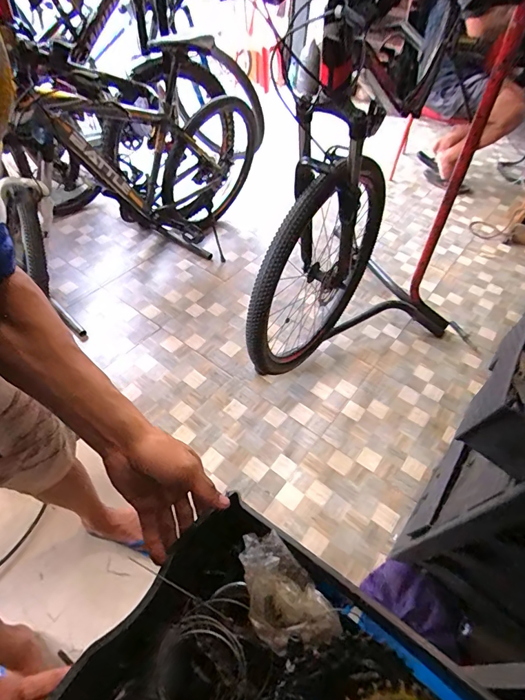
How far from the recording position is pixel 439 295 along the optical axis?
1.893 meters

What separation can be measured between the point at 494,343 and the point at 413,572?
3.660ft

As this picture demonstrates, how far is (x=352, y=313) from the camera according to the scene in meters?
1.694

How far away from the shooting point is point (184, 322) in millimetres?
1651

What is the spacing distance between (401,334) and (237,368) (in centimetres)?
76.5

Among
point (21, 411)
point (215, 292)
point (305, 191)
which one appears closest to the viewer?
point (21, 411)

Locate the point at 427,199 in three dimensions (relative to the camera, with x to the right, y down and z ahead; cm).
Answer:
(105.2, -96.0, 247.7)

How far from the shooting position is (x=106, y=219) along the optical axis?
207.1cm

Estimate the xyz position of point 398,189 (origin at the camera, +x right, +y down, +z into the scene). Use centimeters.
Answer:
(83.9, -98.8, 239.6)

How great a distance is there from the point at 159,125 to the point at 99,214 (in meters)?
0.829

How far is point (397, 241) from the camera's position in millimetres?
2128

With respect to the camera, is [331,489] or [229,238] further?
[229,238]

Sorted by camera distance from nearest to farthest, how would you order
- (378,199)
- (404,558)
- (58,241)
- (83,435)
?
(83,435) → (404,558) → (378,199) → (58,241)

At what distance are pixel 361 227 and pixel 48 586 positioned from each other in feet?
4.449

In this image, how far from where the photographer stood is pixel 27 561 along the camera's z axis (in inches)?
41.46

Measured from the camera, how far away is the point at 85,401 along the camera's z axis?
39.6cm

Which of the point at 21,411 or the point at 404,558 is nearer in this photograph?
the point at 21,411

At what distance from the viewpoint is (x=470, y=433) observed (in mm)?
641

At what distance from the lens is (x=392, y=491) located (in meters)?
1.232

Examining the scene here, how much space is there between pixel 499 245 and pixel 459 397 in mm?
1127

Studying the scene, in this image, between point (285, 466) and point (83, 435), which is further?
point (285, 466)

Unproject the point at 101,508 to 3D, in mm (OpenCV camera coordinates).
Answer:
(-419, 413, 1011)

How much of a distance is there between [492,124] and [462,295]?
104.8 centimetres
